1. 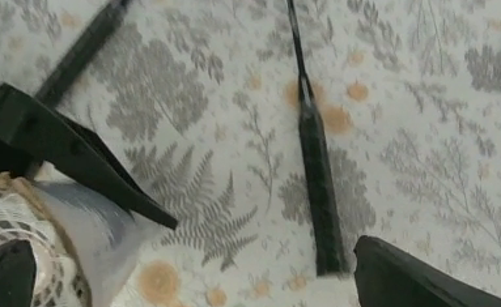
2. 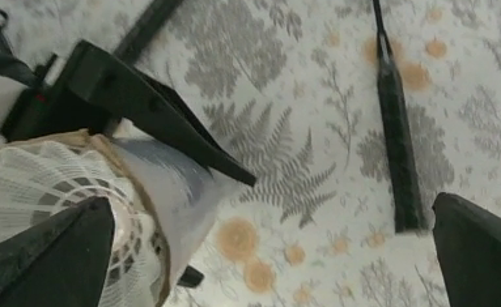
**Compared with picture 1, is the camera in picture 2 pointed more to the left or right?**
left

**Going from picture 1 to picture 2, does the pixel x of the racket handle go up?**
yes

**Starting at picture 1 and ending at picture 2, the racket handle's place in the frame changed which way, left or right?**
right

